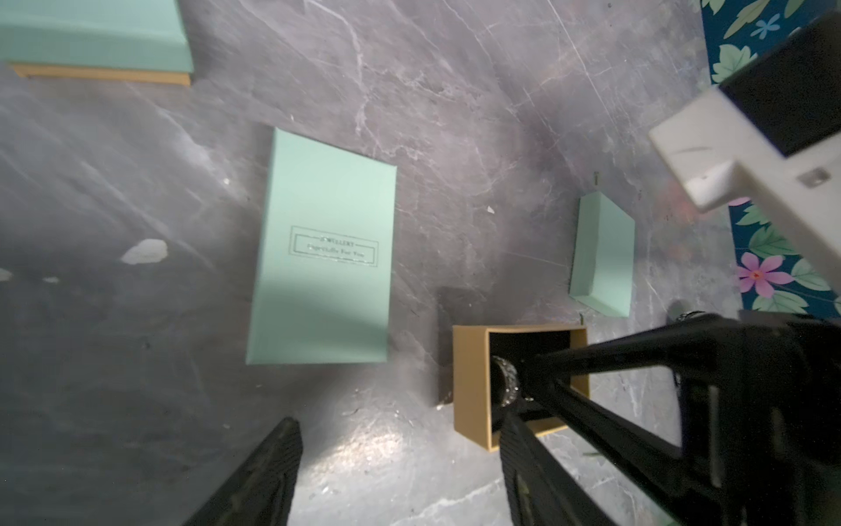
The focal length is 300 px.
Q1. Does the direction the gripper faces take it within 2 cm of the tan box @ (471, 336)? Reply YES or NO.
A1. NO.

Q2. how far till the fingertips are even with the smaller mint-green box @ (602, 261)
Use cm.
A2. 13.3 cm.

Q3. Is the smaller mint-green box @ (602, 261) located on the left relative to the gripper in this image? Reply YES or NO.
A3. NO.

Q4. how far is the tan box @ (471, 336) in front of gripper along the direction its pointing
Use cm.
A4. 4.9 cm.

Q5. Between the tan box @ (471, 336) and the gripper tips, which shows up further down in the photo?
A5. The gripper tips.

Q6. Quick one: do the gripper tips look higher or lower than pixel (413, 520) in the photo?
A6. Higher.

